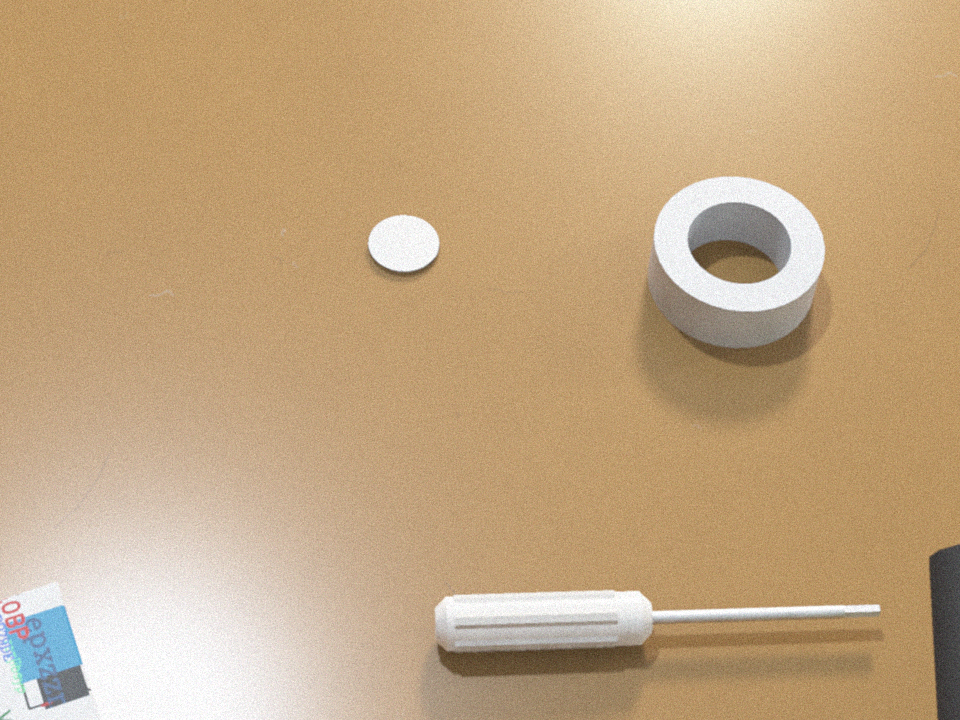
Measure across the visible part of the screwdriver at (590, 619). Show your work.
Real span: about 12.3 cm
Opposite edges: (435, 624), (880, 610)
Apparent span = sqrt((880 - 435)^2 + (624 - 610)^2) = 445 px
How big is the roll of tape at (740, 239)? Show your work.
Real span: about 5.5 cm
Opposite edges: (714, 344), (755, 180)
Apparent span = sqrt((755 - 714)^2 + (344 - 180)^2) = 169 px
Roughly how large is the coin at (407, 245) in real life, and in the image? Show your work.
Real span: about 2.2 cm
Opposite edges: (368, 245), (438, 245)
Apparent span = 438 - 368 = 70 px
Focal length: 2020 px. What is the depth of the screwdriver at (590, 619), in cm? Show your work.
Depth = focal length * real span / apparent span = 2020 * 12.3 / 445 = 55.8 cm
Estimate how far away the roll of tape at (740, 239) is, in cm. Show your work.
Depth = focal length * real span / apparent span = 2020 * 5.5 / 169 = 65.7 cm
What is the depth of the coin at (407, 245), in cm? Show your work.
Depth = focal length * real span / apparent span = 2020 * 2.2 / 70 = 63.5 cm
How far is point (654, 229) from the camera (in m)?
0.641
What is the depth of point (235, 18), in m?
0.687
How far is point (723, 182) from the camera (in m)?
0.628
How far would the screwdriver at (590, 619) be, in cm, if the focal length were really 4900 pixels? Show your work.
Depth = focal length * real span / apparent span = 4900 * 12.3 / 445 = 135.4 cm
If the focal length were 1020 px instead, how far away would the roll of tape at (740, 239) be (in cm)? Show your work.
Depth = focal length * real span / apparent span = 1020 * 5.5 / 169 = 33.2 cm
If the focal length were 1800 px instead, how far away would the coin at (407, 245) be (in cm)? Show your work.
Depth = focal length * real span / apparent span = 1800 * 2.2 / 70 = 56.6 cm
